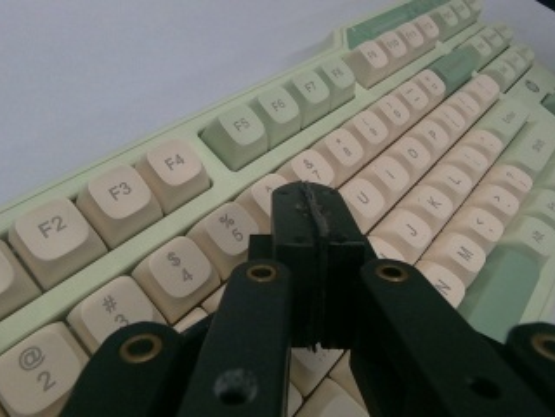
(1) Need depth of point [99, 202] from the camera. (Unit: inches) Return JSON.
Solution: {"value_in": 3.8}
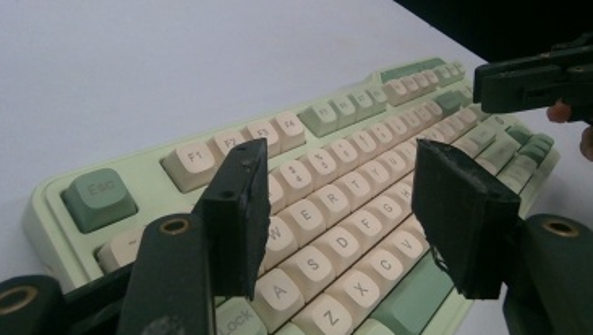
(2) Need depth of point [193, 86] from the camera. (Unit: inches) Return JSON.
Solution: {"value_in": 9.7}
